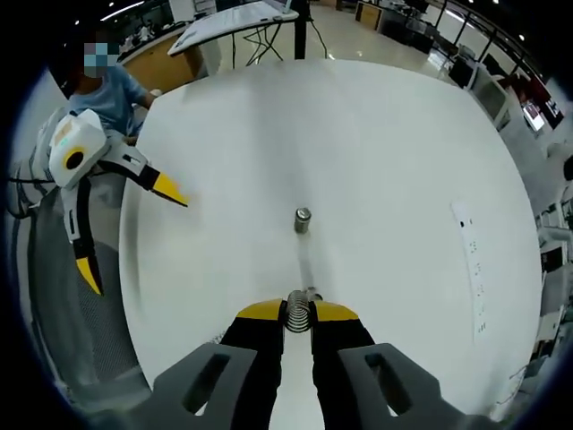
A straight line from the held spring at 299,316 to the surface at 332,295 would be 11.6 cm long.
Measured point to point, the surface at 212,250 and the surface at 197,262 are 2.6 cm apart.
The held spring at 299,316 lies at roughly 10.1 cm from the camera.
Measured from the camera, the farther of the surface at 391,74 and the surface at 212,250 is the surface at 391,74.
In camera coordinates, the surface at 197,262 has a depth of 21.3 cm.
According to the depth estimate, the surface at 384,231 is 22.9 cm from the camera.
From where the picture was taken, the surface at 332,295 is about 20.5 cm away.
